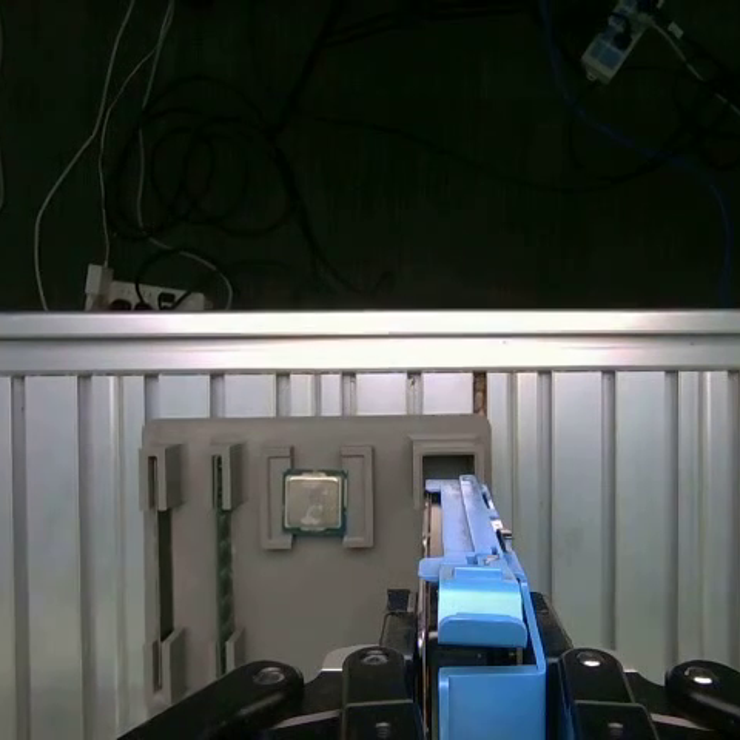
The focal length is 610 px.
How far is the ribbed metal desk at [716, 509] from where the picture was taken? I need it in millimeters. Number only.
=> 379
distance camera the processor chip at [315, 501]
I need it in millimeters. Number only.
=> 349
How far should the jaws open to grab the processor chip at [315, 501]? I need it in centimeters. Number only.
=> 3.6
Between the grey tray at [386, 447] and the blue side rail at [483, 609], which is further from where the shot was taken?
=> grey tray
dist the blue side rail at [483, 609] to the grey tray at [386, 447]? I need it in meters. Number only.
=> 0.243
